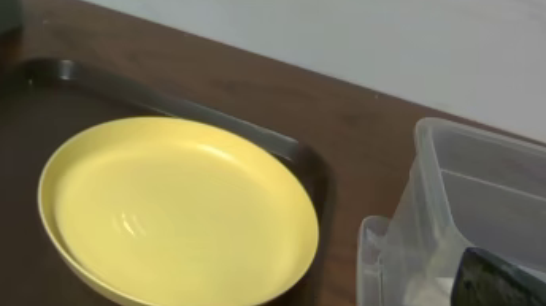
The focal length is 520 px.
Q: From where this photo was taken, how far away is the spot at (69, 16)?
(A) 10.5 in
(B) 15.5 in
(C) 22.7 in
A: (C)
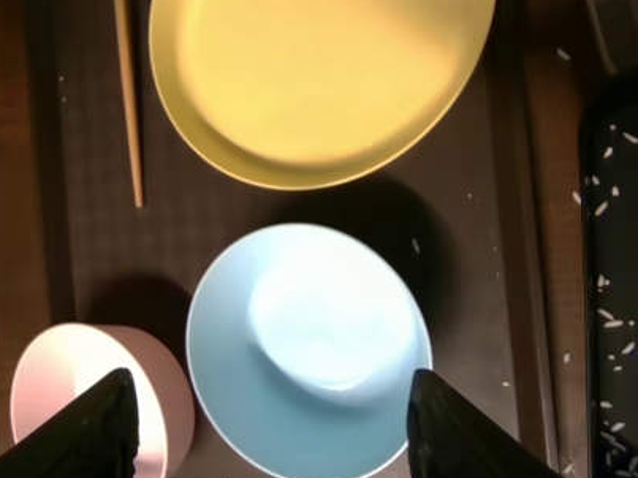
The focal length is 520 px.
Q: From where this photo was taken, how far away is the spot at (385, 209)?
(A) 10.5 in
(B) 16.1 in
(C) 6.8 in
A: (A)
